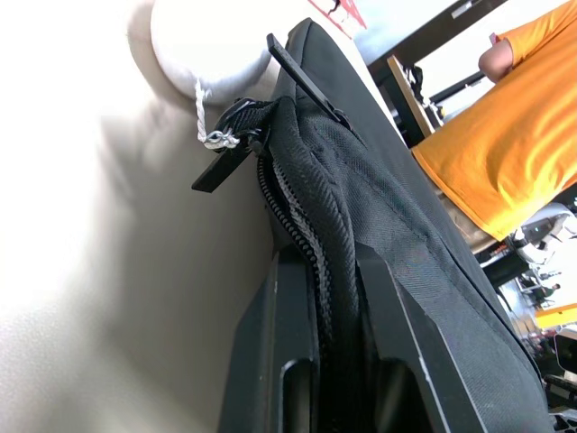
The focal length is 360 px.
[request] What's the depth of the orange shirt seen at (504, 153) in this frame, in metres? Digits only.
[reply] 0.866
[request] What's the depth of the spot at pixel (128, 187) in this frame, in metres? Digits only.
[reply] 0.125
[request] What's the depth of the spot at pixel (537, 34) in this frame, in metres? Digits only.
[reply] 0.879
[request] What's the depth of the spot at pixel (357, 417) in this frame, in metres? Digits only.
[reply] 0.066
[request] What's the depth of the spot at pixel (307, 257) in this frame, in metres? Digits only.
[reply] 0.073
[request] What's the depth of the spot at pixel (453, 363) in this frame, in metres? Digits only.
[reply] 0.061
